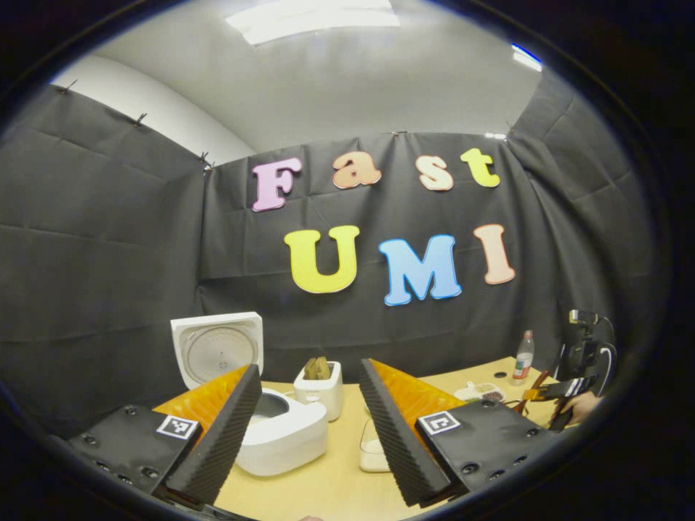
the cooker at pixel <281, 434> → the surface at <412, 262> length ... 34.6 inches
3D distance between the surface at <295, 373> and the surface at <191, 202> ... 49.0 inches
the cooker at pixel <281, 434> depth from viewpoint ... 11.4 inches
the surface at <191, 202> distance from viewpoint ... 44.2 inches
range to the surface at <251, 209> ... 46.2 inches
